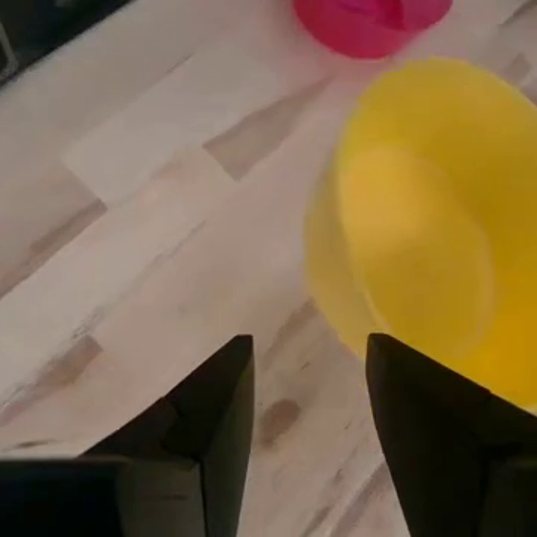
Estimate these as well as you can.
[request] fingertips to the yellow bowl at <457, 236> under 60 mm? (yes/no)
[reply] No.
